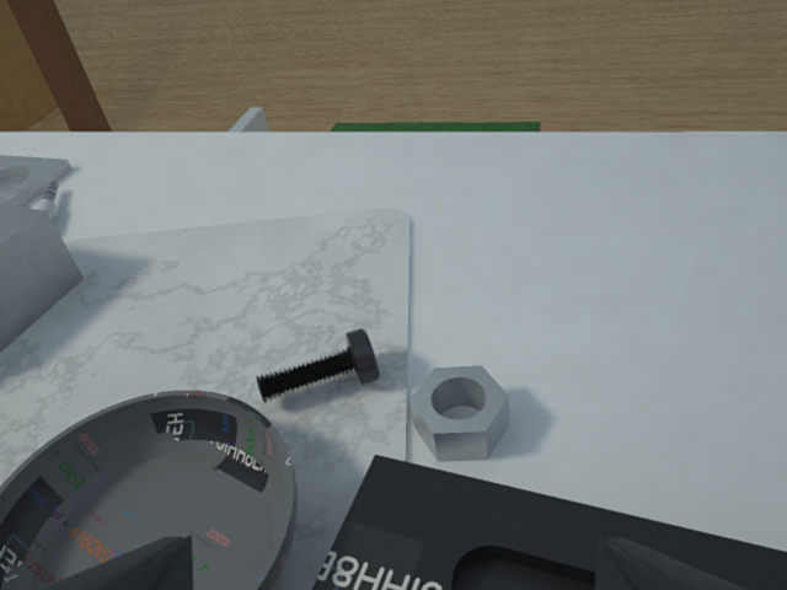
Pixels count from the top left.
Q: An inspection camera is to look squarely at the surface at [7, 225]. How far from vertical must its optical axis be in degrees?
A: 0
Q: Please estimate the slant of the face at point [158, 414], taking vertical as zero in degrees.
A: 12
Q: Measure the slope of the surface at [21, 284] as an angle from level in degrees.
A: 90
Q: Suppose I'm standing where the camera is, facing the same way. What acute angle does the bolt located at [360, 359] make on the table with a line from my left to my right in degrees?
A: 18
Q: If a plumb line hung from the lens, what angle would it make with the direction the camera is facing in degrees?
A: 51
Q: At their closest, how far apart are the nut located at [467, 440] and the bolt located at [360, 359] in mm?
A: 22
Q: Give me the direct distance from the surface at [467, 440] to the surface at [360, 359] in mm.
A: 55
